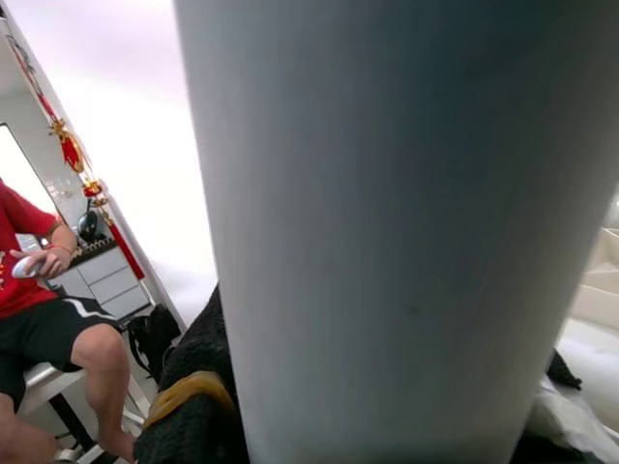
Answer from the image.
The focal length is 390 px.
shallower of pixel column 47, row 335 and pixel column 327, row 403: pixel column 327, row 403
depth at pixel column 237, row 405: 6.4 cm
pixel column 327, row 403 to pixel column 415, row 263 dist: 2.8 cm
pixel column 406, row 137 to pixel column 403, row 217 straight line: 0.9 cm
